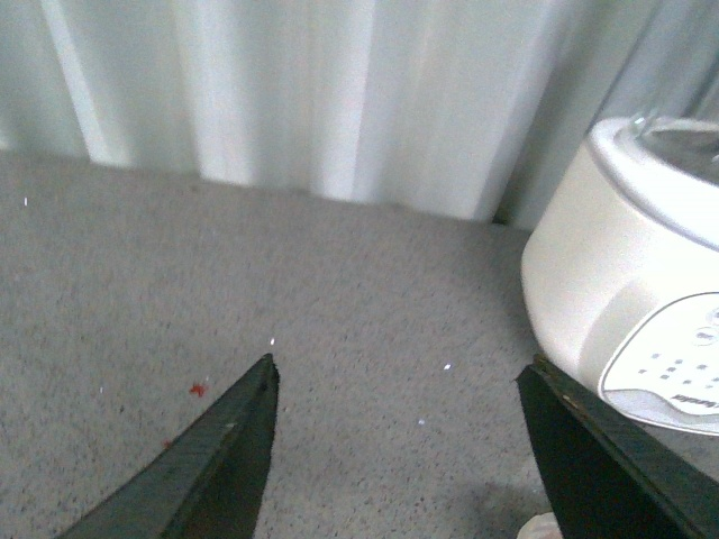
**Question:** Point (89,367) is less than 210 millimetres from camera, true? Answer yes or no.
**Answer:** No

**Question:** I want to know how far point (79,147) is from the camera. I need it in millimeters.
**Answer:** 542

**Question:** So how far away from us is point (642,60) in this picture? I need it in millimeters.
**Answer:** 320

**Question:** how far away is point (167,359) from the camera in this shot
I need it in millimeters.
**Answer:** 343

